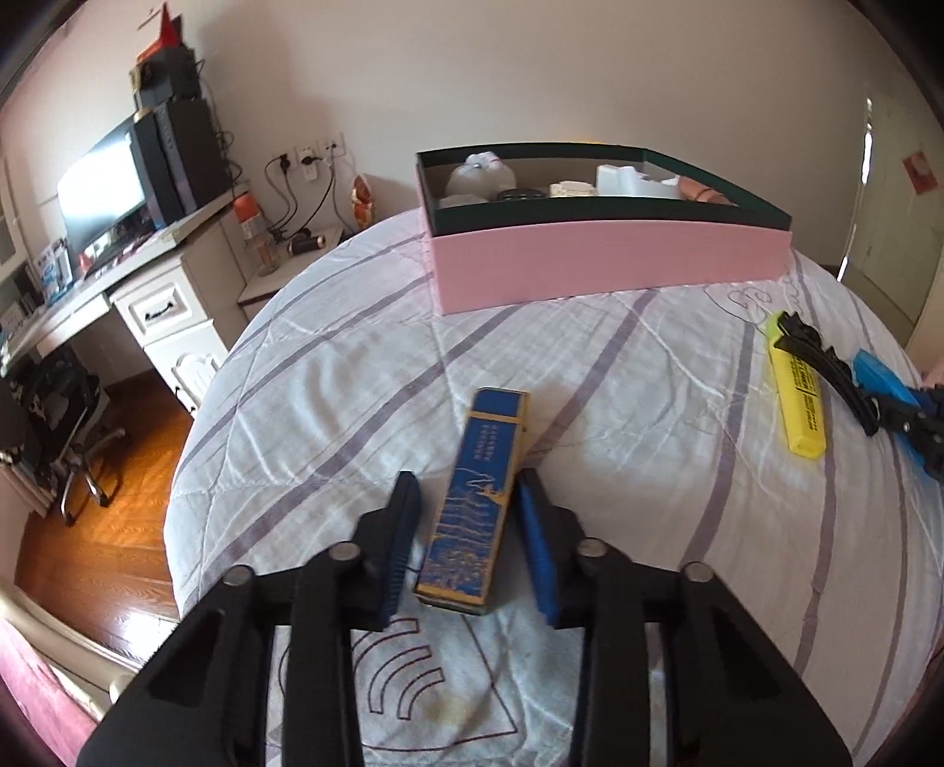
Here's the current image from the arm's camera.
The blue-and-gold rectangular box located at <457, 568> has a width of 2 cm.
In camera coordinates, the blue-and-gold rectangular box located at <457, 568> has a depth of 9 cm.
